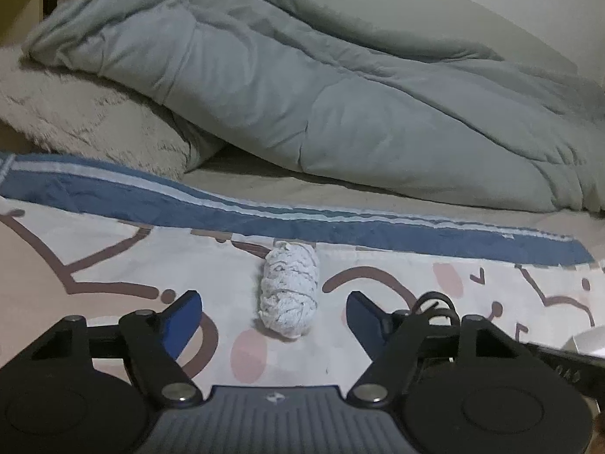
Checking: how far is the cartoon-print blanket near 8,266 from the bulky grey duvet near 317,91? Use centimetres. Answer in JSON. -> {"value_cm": 44.2}
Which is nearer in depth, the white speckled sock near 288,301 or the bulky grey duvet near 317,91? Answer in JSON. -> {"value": "white speckled sock"}
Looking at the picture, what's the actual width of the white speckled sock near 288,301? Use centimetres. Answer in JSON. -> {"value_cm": 4.6}
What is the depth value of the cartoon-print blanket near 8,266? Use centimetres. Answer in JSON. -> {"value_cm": 22.9}
